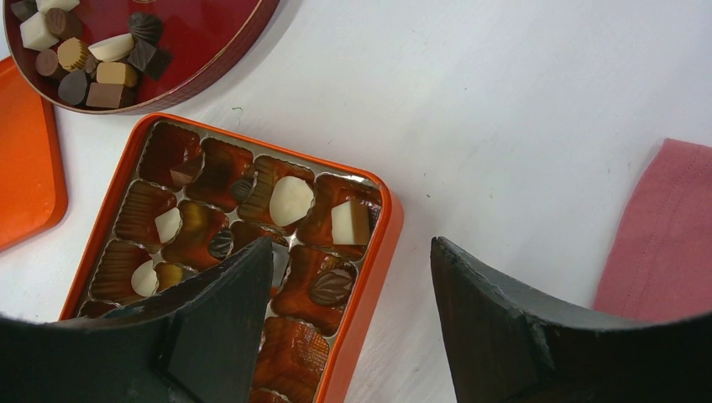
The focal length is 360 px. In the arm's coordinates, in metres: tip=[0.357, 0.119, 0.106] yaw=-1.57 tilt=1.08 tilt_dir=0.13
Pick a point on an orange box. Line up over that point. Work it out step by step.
Orange box: pixel (344, 352)
Where the gripper would land: (373, 249)
Error right in the picture ≈ -0.018 m
Error up in the picture ≈ -0.056 m
Picture right, in the arm's axes = (cos(yaw), sin(yaw)) = (cos(-1.57), sin(-1.57)) = (0.001, -1.000)
Picture up, in the arm's axes = (-sin(yaw), cos(yaw)) = (1.000, 0.001)
Move = error right * picture right + error up * picture up = -0.018 * (0.001, -1.000) + (-0.056) * (1.000, 0.001) = (-0.056, 0.018) m
Target = tip + move = (0.357, 0.119) + (-0.056, 0.018) = (0.301, 0.137) m
Length of the move = sqrt((-0.056)^2 + 0.018^2) = 0.059 m
Lined up before moving (within 0.02 m)? 0.059 >= 0.02, so no
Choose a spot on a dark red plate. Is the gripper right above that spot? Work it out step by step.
Dark red plate: pixel (213, 28)
Where the gripper would land: (373, 249)
Error right in the picture ≈ -0.144 m
Error up in the picture ≈ 0.188 m
Picture right, in the arm's axes = (cos(yaw), sin(yaw)) = (cos(-1.57), sin(-1.57)) = (0.001, -1.000)
Picture up, in the arm's axes = (-sin(yaw), cos(yaw)) = (1.000, 0.001)
Move = error right * picture right + error up * picture up = -0.144 * (0.001, -1.000) + 0.188 * (1.000, 0.001) = (0.188, 0.144) m
Target = tip + move = (0.357, 0.119) + (0.188, 0.144) = (0.545, 0.263) m
Length of the move = sqrt(0.188^2 + 0.144^2) = 0.237 m
Lined up (within 0.02 m)? 0.237 >= 0.02, so no
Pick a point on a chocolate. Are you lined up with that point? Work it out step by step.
Chocolate: pixel (149, 59)
Where the gripper would land: (373, 249)
Error right in the picture ≈ -0.193 m
Error up in the picture ≈ 0.160 m
Picture right, in the arm's axes = (cos(yaw), sin(yaw)) = (cos(-1.57), sin(-1.57)) = (0.001, -1.000)
Picture up, in the arm's axes = (-sin(yaw), cos(yaw)) = (1.000, 0.001)
Move = error right * picture right + error up * picture up = -0.193 * (0.001, -1.000) + 0.160 * (1.000, 0.001) = (0.160, 0.193) m
Target = tip + move = (0.357, 0.119) + (0.160, 0.193) = (0.517, 0.312) m
Length of the move = sqrt(0.160^2 + 0.193^2) = 0.251 m
Lined up (within 0.02 m)? 0.251 >= 0.02, so no
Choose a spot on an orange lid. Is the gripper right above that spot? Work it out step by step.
Orange lid: pixel (33, 199)
Where the gripper would land: (373, 249)
Error right in the picture ≈ -0.323 m
Error up in the picture ≈ 0.050 m
Picture right, in the arm's axes = (cos(yaw), sin(yaw)) = (cos(-1.57), sin(-1.57)) = (0.001, -1.000)
Picture up, in the arm's axes = (-sin(yaw), cos(yaw)) = (1.000, 0.001)
Move = error right * picture right + error up * picture up = -0.323 * (0.001, -1.000) + 0.050 * (1.000, 0.001) = (0.050, 0.323) m
Target = tip + move = (0.357, 0.119) + (0.050, 0.323) = (0.407, 0.442) m
Length of the move = sqrt(0.050^2 + 0.323^2) = 0.327 m
Lined up (within 0.02 m)? 0.327 >= 0.02, so no
